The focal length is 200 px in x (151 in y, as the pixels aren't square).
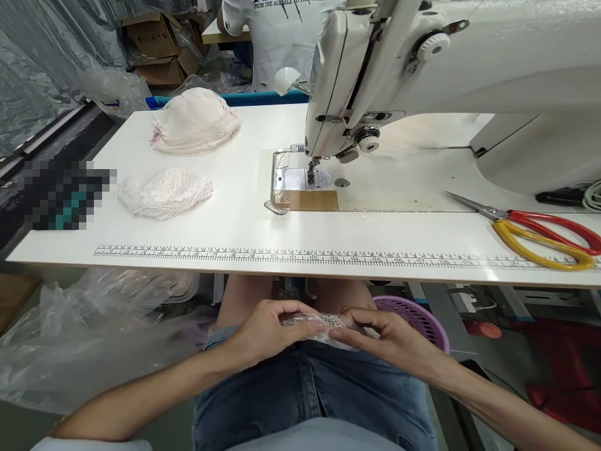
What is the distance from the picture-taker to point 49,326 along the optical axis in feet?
1.239

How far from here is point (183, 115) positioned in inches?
12.61

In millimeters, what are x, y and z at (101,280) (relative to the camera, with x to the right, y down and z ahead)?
(-745, 282, 596)

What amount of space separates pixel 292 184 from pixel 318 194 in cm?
4.9

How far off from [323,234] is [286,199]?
0.094 metres

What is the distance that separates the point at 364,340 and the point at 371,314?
3.5cm

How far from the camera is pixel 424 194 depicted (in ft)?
1.143

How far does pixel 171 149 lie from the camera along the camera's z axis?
13.21 inches

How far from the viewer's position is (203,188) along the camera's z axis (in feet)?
0.925

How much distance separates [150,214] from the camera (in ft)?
0.821

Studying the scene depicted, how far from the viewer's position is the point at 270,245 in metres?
0.264

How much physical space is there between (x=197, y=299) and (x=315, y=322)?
0.838m

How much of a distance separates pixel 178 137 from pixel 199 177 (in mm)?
138

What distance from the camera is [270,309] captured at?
0.753 ft

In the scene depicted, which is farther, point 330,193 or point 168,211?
point 330,193

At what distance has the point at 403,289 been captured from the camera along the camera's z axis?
1.064 m

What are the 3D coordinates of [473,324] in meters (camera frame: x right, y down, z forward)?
(0.660, 0.522, 0.964)

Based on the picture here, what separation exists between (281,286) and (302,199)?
2.657 feet

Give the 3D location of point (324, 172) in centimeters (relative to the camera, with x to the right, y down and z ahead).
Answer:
(3.9, -12.3, 35.6)
